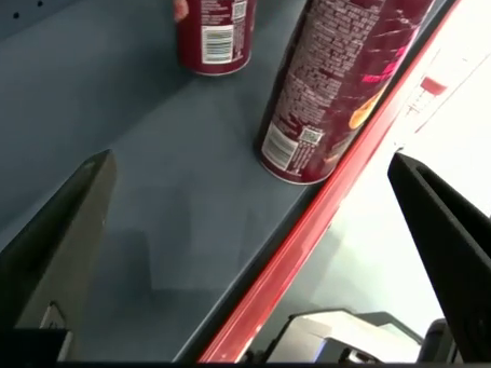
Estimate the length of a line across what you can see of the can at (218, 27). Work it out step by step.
True span ~ 6.2 cm
Opposite edges: (176, 27), (254, 27)
Span in pixels = 254 - 176 = 78 px
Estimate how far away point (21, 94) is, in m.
0.279
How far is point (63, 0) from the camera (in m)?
0.332
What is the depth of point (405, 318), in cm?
107.4
